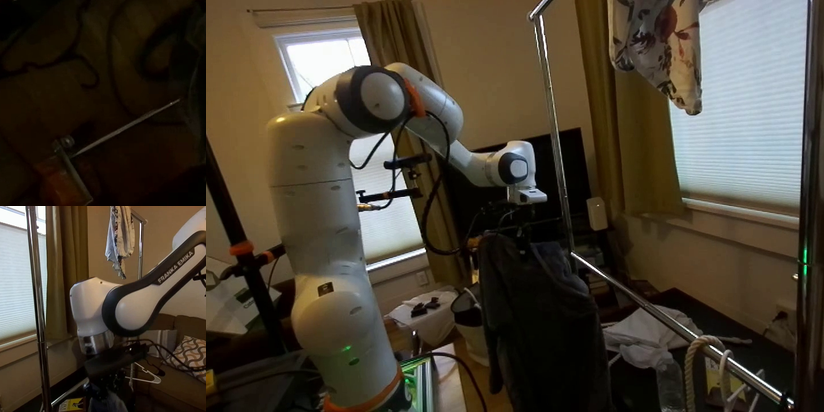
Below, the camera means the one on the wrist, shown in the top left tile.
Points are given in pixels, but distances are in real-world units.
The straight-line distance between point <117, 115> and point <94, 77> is 0.12 metres.
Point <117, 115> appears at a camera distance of 1.22 metres.
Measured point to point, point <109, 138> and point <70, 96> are 0.15 metres apart.
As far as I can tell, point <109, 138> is 1.21 metres from the camera.
